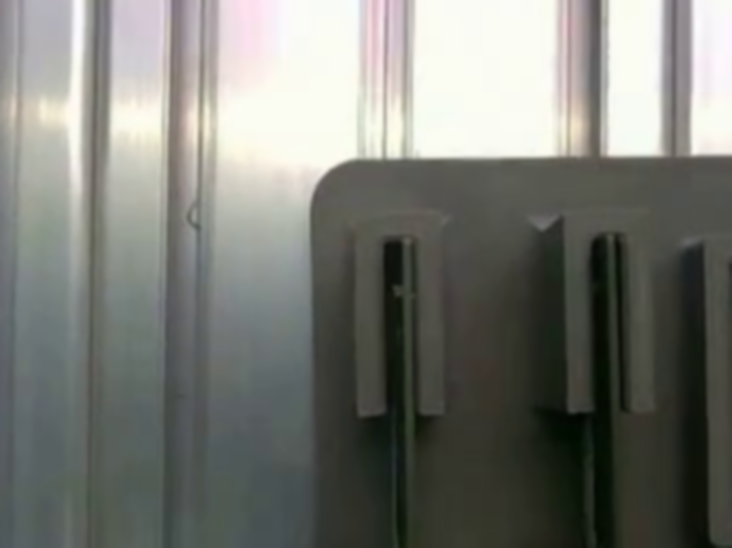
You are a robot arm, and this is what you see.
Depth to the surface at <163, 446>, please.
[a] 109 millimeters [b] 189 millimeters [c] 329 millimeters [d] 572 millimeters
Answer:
[b]
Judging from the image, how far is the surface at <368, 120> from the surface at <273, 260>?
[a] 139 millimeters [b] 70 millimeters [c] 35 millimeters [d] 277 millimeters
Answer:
[c]
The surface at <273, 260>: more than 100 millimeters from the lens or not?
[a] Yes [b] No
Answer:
[a]
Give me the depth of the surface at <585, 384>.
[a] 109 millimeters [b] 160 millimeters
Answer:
[b]
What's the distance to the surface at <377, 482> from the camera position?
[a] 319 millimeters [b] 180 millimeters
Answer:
[b]
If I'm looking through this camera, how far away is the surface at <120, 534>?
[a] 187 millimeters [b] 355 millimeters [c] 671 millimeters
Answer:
[a]
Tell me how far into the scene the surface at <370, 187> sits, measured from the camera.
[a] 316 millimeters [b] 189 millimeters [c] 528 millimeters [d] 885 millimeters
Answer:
[b]
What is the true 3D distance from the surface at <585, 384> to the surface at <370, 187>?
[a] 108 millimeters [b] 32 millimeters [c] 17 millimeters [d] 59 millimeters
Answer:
[d]
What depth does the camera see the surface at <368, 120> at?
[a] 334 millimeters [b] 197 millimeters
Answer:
[b]
